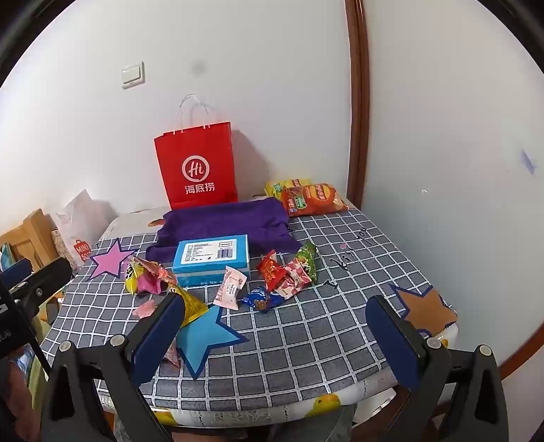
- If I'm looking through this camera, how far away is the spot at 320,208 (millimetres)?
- It's 636 millimetres away.
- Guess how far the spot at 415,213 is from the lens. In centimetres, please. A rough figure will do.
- Around 56 centimetres.
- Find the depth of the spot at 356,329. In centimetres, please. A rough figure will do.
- Estimated at 31 centimetres.
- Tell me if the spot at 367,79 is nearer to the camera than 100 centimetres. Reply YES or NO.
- YES
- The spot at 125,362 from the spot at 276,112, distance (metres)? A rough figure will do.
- Looks like 0.77 metres.
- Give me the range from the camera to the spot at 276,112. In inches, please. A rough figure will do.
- It's 27 inches away.
